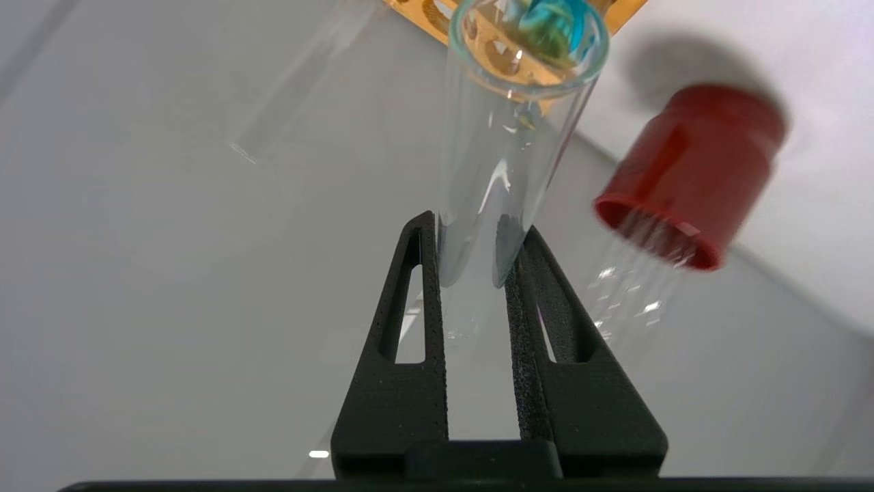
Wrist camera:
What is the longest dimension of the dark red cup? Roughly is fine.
11 cm

